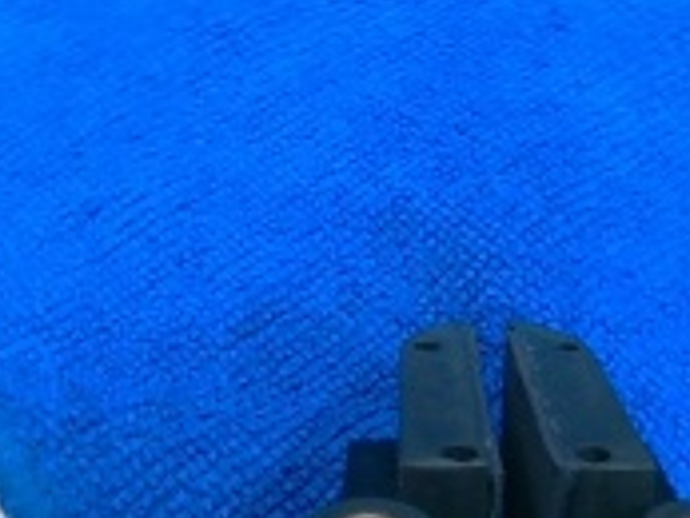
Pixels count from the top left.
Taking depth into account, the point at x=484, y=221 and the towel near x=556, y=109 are 0.034m apart.
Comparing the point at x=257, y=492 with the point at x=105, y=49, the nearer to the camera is the point at x=257, y=492.
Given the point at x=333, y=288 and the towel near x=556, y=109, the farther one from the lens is the towel near x=556, y=109.
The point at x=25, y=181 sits 0.151m from the camera.
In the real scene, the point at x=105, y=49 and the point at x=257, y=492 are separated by 0.097m, point to point.
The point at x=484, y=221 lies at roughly 0.164m from the camera.
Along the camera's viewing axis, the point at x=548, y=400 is 0.089m out.
